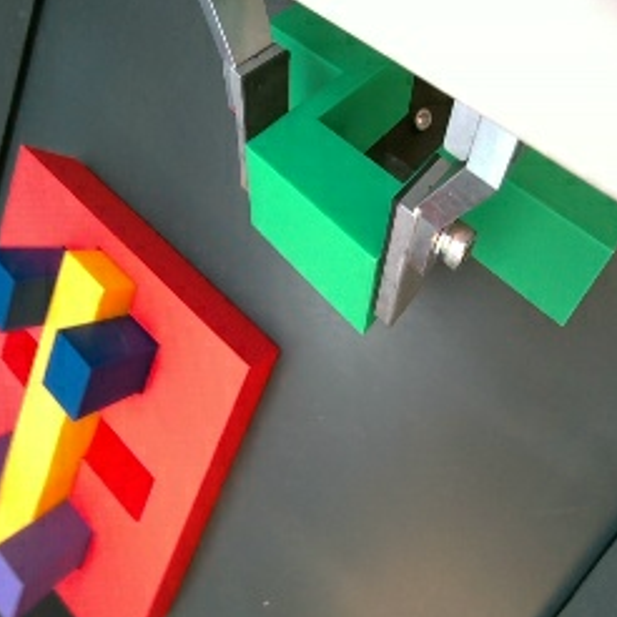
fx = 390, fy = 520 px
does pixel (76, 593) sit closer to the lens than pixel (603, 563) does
no

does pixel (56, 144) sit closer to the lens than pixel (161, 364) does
no

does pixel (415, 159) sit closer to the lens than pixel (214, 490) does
yes

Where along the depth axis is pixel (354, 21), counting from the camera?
8.2 cm

